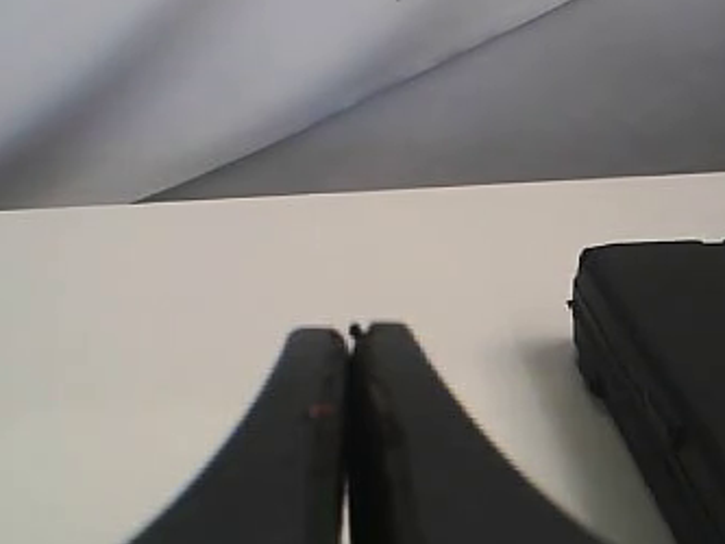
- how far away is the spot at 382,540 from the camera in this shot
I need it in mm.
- approximately 90mm
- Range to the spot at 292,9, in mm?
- approximately 867mm
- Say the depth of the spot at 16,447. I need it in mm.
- approximately 468mm
